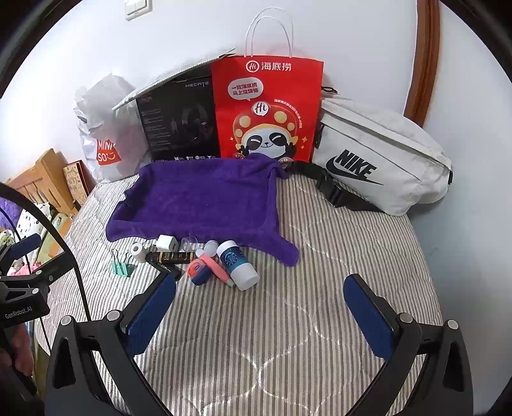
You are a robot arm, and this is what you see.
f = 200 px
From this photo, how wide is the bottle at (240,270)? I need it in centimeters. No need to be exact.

3

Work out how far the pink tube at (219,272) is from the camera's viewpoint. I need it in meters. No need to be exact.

0.30

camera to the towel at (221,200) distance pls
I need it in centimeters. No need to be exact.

41

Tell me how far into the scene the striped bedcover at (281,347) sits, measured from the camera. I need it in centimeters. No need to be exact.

23

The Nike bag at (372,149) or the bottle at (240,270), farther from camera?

Nike bag

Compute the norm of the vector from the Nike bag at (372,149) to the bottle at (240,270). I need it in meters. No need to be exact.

0.34

